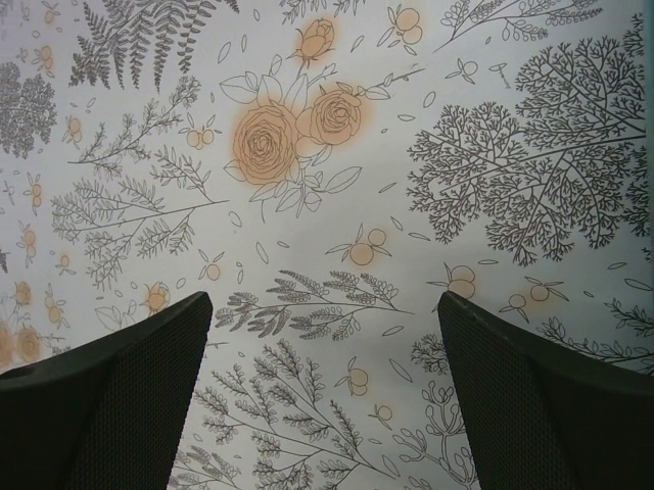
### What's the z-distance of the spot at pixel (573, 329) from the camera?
Depth: 15.6 cm.

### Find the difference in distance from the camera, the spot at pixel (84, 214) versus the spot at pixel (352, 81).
by 8.2 cm

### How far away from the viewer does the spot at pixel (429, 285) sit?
The spot at pixel (429, 285) sits about 17.8 cm away.

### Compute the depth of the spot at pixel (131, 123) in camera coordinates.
Looks like 24.7 cm.

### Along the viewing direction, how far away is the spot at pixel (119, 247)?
About 25.7 cm from the camera.

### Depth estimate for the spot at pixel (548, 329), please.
I'd estimate 16.0 cm.

